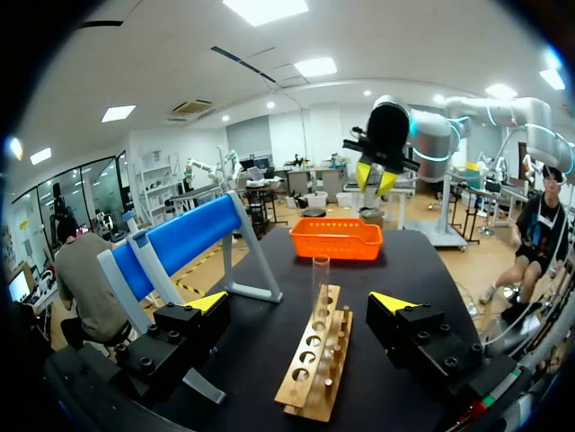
### Which is nearest the camera out of pixel 376,152 and pixel 246,109?
It's pixel 376,152.

### camera to pixel 278,378 distance pls
Estimated at 0.25 metres.

### How far is pixel 246,109 to pixel 154,135?
The distance is about 2.49 metres.

### how much further is pixel 266,169 than pixel 154,135 from the cam
Pixel 266,169 is farther by 1.96 metres.

### How far does pixel 210,80 lie from the point of view of this shot?
The depth is 2.18 metres.

### From this vantage point, how far off is pixel 202,213?
I'd estimate 0.29 metres.

